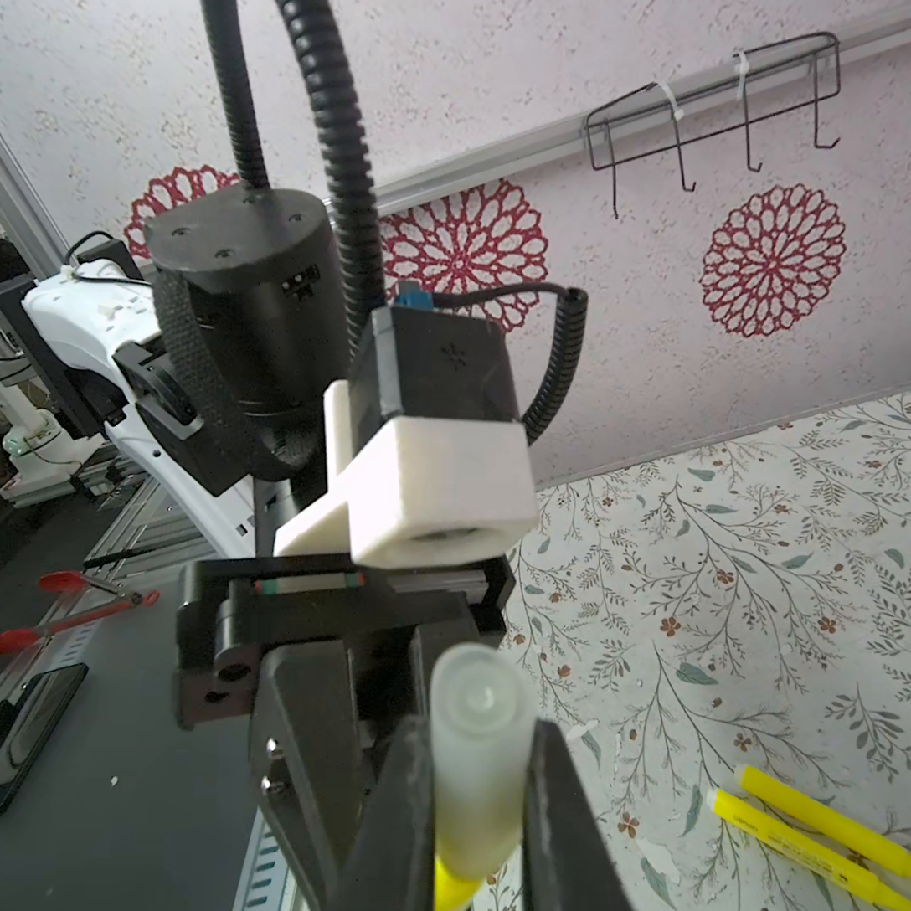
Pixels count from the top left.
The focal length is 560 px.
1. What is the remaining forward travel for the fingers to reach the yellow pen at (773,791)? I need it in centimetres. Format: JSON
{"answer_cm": 18.0}
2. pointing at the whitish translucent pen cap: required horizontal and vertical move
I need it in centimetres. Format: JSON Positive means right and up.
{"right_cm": 0.0, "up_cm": 1.5}
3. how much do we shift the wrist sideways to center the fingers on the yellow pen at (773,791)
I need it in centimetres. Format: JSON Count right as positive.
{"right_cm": 19.8}
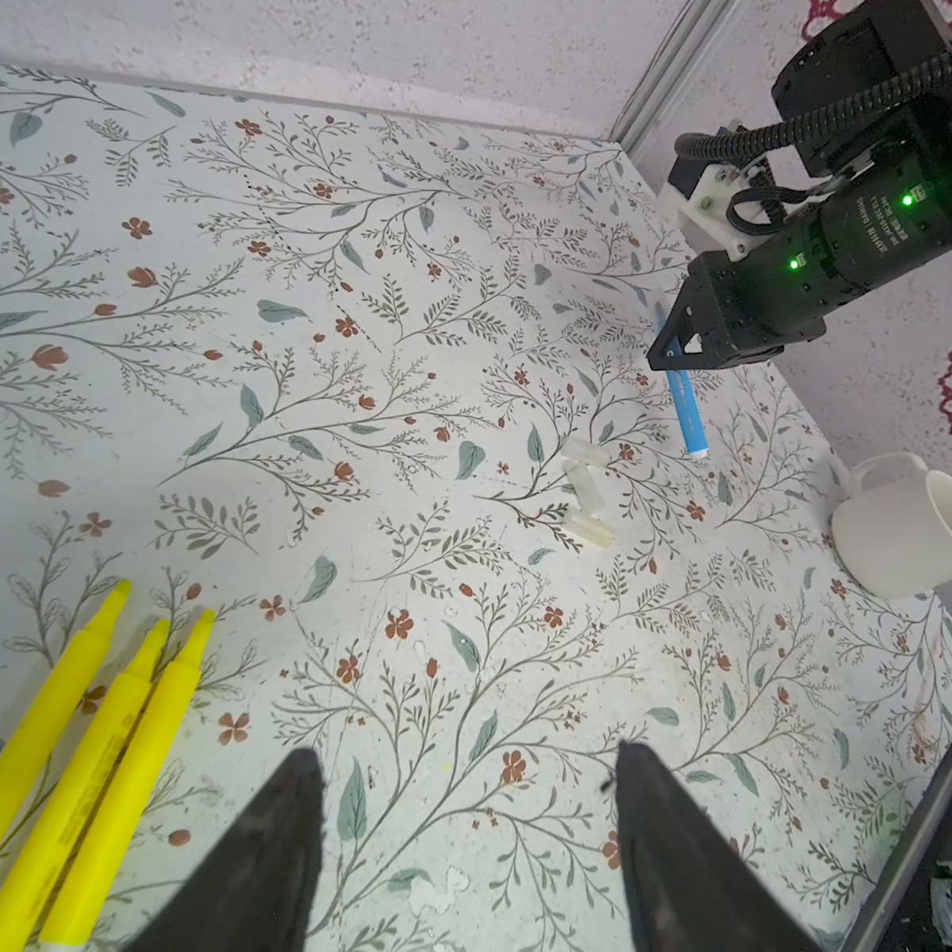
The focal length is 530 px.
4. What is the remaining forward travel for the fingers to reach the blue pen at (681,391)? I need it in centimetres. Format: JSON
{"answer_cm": 33.8}
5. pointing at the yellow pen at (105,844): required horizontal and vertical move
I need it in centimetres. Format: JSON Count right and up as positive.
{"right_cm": -14.1, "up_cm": -11.8}
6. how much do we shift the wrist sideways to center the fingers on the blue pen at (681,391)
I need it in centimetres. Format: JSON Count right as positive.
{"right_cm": 15.6}
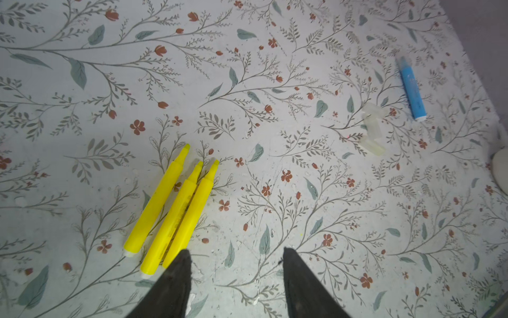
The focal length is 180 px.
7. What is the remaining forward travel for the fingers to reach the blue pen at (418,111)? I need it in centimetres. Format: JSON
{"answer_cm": 24.8}
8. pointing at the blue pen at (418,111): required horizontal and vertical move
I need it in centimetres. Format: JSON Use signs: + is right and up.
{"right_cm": 31.1, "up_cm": 1.4}
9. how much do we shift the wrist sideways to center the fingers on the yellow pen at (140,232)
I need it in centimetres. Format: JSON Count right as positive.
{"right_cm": -9.9}
